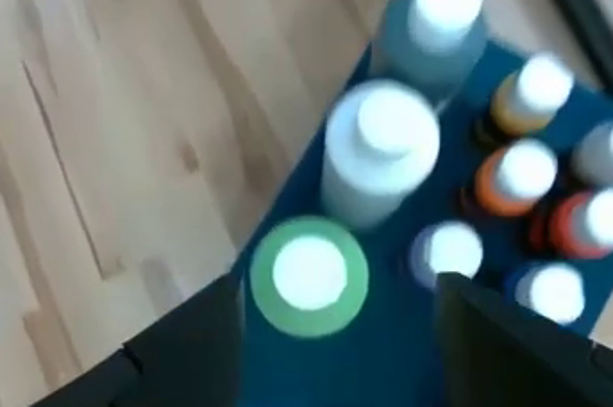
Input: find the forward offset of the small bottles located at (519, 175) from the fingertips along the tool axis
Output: About 7.0 inches along the axis.
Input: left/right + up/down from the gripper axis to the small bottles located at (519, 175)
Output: Shift 3.9 inches right and 1.2 inches down.
